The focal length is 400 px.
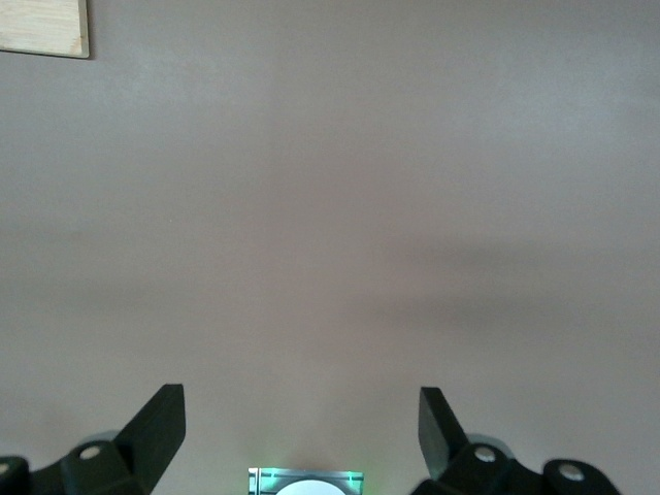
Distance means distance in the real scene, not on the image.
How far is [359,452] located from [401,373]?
16.1cm

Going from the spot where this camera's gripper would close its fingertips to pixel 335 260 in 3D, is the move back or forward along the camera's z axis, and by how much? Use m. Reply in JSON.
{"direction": "forward", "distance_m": 0.417}

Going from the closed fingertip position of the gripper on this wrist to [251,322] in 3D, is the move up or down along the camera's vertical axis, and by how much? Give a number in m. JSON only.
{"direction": "down", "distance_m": 0.050}

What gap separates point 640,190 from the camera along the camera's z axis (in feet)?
1.86

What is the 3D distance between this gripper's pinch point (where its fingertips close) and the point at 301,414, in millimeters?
525

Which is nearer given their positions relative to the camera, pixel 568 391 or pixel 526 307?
pixel 526 307

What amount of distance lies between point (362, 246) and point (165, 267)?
286 millimetres

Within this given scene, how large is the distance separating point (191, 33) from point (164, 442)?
51.4 cm

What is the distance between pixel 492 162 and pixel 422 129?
110 mm

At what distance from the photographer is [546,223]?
0.58m

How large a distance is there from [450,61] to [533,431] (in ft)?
1.97

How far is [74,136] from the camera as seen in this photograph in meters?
0.53

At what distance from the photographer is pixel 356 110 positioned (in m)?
0.53

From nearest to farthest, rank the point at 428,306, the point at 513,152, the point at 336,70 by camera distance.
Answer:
the point at 336,70, the point at 513,152, the point at 428,306

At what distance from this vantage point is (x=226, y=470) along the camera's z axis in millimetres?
668

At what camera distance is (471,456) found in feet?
0.34

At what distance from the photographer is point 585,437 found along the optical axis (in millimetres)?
672

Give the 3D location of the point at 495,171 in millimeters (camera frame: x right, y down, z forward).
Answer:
(227, -108, 555)

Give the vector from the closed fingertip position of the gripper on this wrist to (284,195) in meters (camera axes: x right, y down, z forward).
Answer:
(-0.057, -0.134, 0.391)

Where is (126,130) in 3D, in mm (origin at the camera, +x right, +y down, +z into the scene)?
(-274, -158, 527)

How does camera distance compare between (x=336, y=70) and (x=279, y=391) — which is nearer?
(x=336, y=70)

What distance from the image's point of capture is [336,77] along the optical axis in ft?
1.70

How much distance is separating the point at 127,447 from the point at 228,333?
508mm

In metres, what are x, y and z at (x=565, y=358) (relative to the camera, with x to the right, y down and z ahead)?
(0.373, 0.175, 0.633)

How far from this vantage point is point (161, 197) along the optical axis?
0.55 m

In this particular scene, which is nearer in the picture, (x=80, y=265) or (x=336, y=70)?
(x=336, y=70)

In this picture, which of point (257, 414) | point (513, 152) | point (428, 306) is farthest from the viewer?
point (257, 414)
